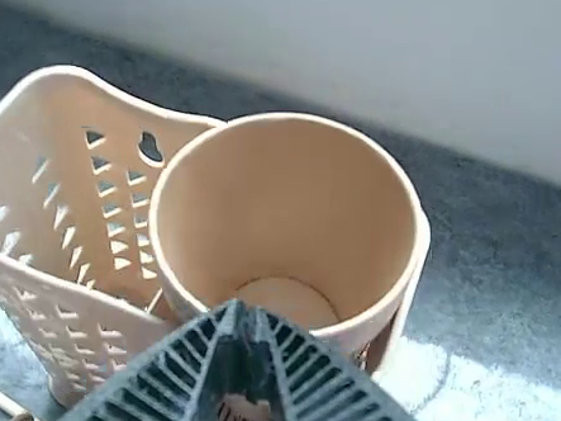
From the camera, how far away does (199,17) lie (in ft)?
1.320

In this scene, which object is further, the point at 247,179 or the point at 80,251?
the point at 80,251

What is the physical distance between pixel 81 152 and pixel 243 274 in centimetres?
8.1

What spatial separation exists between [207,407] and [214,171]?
89 millimetres

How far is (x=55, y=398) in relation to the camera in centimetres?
29.5

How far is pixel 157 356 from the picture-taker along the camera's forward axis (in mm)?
105

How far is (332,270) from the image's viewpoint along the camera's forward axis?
8.31 inches

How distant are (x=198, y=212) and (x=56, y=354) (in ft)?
0.330

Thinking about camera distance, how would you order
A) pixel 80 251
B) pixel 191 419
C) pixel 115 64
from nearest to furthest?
pixel 191 419 → pixel 80 251 → pixel 115 64

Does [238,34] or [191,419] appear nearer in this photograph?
[191,419]

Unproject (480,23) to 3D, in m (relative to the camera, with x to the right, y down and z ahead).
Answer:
(0.118, -0.110, 0.336)

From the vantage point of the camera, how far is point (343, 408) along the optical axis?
9.5cm

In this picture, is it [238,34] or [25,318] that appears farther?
[238,34]

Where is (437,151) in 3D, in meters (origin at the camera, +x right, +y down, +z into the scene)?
(0.116, -0.043, 0.421)

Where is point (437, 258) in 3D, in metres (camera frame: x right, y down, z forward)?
(0.102, 0.031, 0.369)

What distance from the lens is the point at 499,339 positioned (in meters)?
0.341

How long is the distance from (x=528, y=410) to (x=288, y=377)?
266mm

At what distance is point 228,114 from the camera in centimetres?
41.8

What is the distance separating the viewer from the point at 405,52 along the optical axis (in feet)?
1.211

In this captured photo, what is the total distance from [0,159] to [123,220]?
0.076 m

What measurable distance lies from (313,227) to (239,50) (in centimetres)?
24.6

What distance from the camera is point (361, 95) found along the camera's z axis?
0.410 meters

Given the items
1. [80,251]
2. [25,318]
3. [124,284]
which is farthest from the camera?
[124,284]
